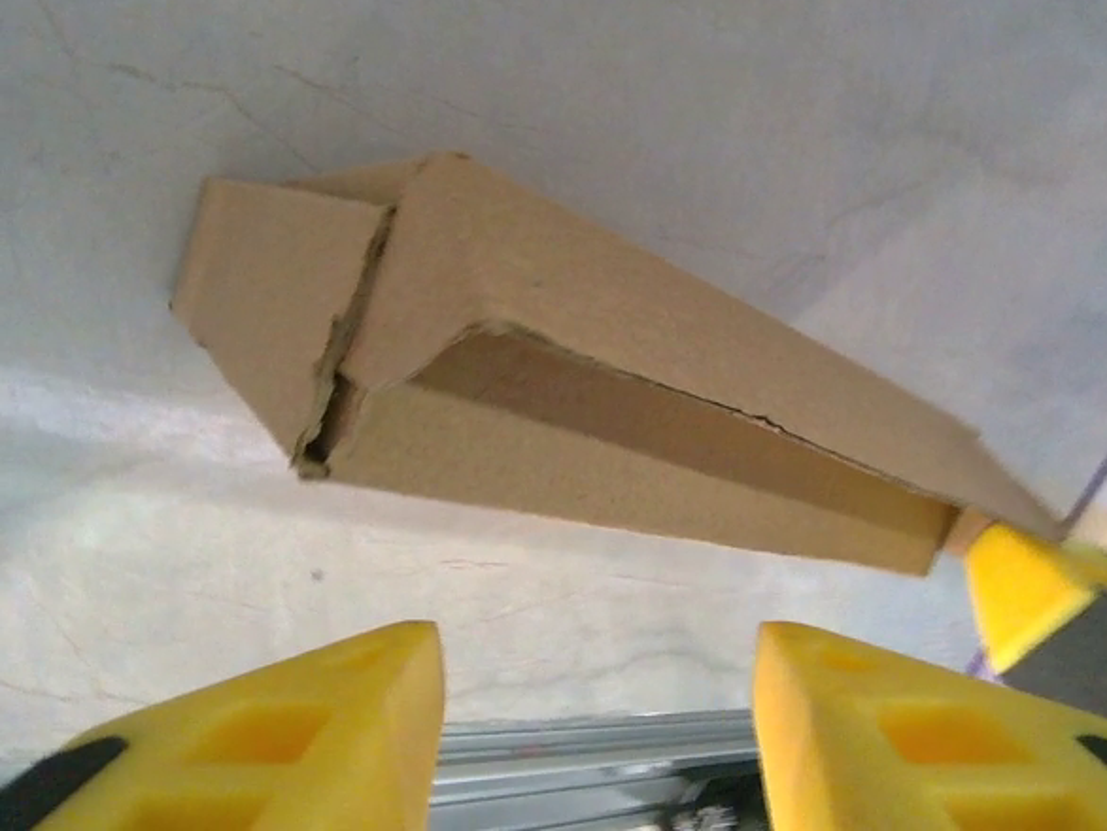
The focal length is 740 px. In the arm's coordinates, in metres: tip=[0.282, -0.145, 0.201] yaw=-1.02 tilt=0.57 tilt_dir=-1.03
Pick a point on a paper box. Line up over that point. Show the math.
Paper box: pixel (567, 397)
Spot straight below the gripper: (468, 505)
Gap right in the picture ≈ 0.019 m
Gap up in the picture ≈ 0.015 m
Picture right, in the arm's axes = (cos(yaw), sin(yaw)) = (cos(-1.02), sin(-1.02)) = (0.523, -0.852)
Picture up, in the arm's axes = (-sin(yaw), cos(yaw)) = (0.852, 0.523)
Move = gap right × picture right + gap up × picture up = 0.019 × (0.523, -0.852) + 0.015 × (0.852, 0.523) = (0.023, -0.008) m
New position = tip + move = (0.282, -0.145) + (0.023, -0.008) = (0.305, -0.153) m
Distance to move = √(0.023² + (-0.008)²) = 0.024 m
Lined up to begin with (within 0.02 m)? 0.024 ≥ 0.02, so no
